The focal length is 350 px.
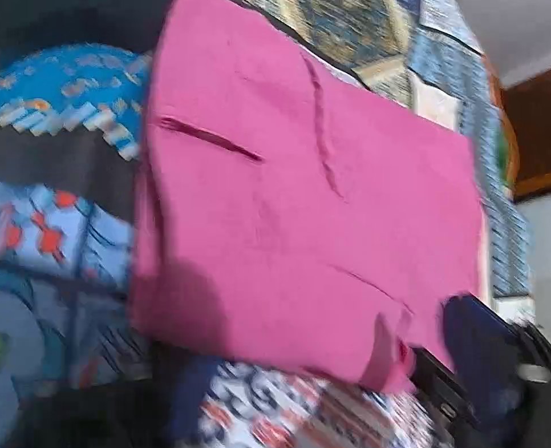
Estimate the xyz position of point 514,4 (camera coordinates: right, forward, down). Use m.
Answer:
(1.216, 1.269, -1.188)

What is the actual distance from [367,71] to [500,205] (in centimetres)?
22.6

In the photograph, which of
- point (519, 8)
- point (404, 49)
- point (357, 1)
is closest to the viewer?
point (357, 1)

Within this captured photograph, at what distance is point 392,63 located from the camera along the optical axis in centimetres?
35.4

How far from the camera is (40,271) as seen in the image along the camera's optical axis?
0.303 ft

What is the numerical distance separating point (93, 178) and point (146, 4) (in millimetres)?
132

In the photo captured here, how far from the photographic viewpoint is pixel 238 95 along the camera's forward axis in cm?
16.1

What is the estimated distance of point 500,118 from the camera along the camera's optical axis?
0.42 m

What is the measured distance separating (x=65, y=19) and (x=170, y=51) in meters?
0.10

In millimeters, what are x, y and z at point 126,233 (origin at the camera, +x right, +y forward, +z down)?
(-52, 114, 4)

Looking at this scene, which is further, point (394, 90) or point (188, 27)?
point (394, 90)

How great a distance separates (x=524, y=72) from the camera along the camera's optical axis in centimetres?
174.4

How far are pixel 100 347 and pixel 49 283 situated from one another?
0.99 inches

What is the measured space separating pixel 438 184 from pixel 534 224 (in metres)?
1.26

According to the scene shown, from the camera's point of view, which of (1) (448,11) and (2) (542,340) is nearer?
(2) (542,340)

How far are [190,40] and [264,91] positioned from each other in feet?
0.16

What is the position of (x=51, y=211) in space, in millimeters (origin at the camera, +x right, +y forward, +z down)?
(-77, 101, -3)

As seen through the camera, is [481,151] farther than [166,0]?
Yes

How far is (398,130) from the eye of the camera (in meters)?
0.27

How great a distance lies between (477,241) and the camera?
0.31 m

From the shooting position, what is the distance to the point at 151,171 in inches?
4.93

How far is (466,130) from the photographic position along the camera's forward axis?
39.7 centimetres

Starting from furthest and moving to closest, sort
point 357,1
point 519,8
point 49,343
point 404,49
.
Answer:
point 519,8 > point 404,49 > point 357,1 > point 49,343
